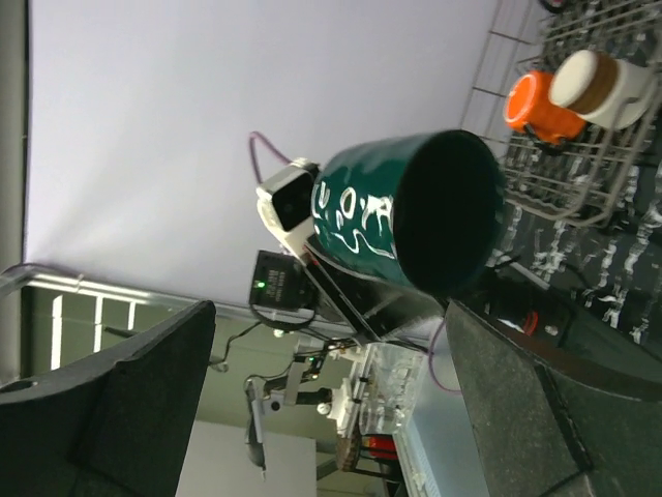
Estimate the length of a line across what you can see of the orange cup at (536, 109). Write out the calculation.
Physical span ≈ 11.1 cm
Edge pixels: (517, 81), (560, 143)
Span in the image = √((560 - 517)² + (143 - 81)²) = 75 px
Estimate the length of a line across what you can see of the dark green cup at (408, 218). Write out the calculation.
Physical span ≈ 11.2 cm
Edge pixels: (315, 232), (504, 204)
Span in the image = √((504 - 315)² + (232 - 204)²) = 191 px
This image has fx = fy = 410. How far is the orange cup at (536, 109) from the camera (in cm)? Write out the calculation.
Distance from the camera = focal length × physical span / span in the image = 410 × 11.1 / 75 = 60.7 cm
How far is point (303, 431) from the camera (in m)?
2.934
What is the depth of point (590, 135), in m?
0.558
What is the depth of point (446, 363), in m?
0.859
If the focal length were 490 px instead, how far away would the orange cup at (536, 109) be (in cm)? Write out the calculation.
Distance from the camera = focal length × physical span / span in the image = 490 × 11.1 / 75 = 72.5 cm
